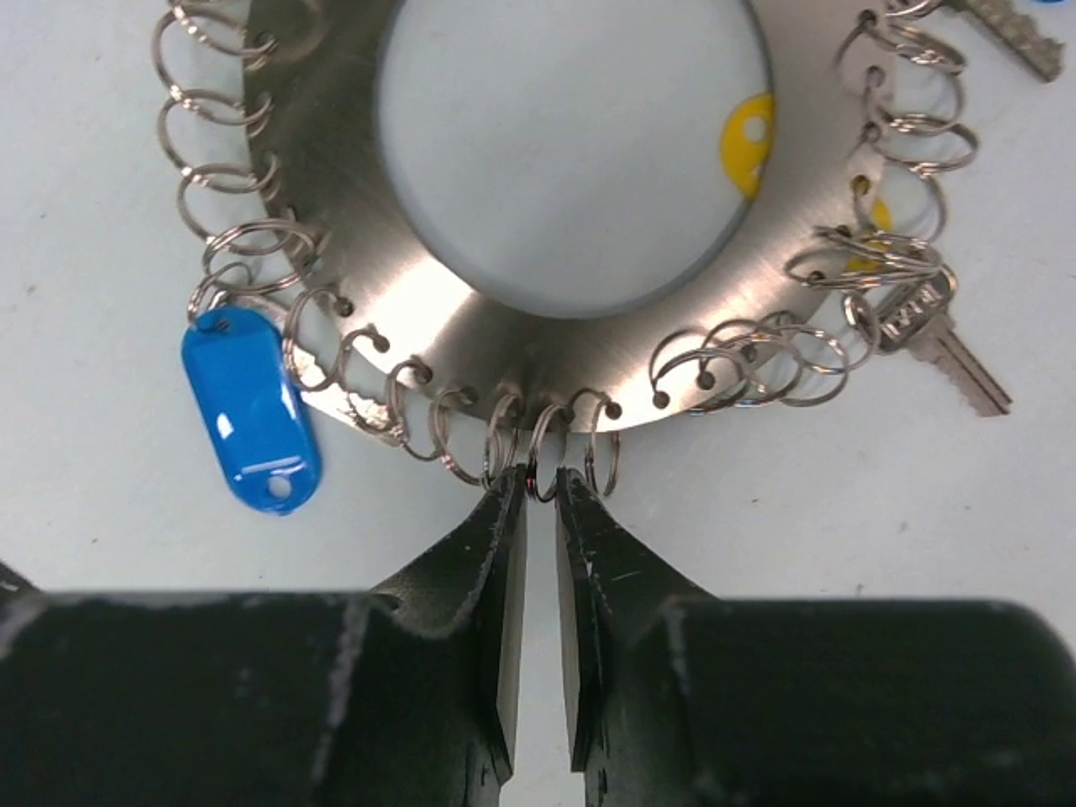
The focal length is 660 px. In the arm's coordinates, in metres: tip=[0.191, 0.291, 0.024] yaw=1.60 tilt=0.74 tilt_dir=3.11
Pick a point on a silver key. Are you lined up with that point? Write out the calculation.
Silver key: at (917, 323)
Going straight down, the gripper lands at: (538, 471)
Error right in the image ≈ 0.096 m
Error up in the image ≈ 0.035 m
Image right, in the arm's axes = (cos(yaw), sin(yaw)) = (cos(1.60), sin(1.60)) = (-0.029, 1.000)
Image up, in the arm's axes = (-sin(yaw), cos(yaw)) = (-1.000, -0.029)
Move = error right × image right + error up × image up = 0.096 × (-0.029, 1.000) + 0.035 × (-1.000, -0.029) = (-0.038, 0.095) m
Goal = tip + move = (0.191, 0.291) + (-0.038, 0.095) = (0.153, 0.386) m
Length of the move = √((-0.038)² + 0.095²) = 0.102 m
Lined up (within 0.02 m)? 0.102 ≥ 0.02, so no
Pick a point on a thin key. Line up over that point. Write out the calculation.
Thin key: at (1014, 29)
Going straight down, the gripper lands at: (538, 471)
Error right in the image ≈ 0.114 m
Error up in the image ≈ 0.104 m
Image right, in the arm's axes = (cos(yaw), sin(yaw)) = (cos(1.60), sin(1.60)) = (-0.029, 1.000)
Image up, in the arm's axes = (-sin(yaw), cos(yaw)) = (-1.000, -0.029)
Move = error right × image right + error up × image up = 0.114 × (-0.029, 1.000) + 0.104 × (-1.000, -0.029) = (-0.107, 0.111) m
Goal = tip + move = (0.191, 0.291) + (-0.107, 0.111) = (0.084, 0.402) m
Length of the move = √((-0.107)² + 0.111²) = 0.154 m
Lined up to begin with (within 0.02 m)? 0.154 ≥ 0.02, so no
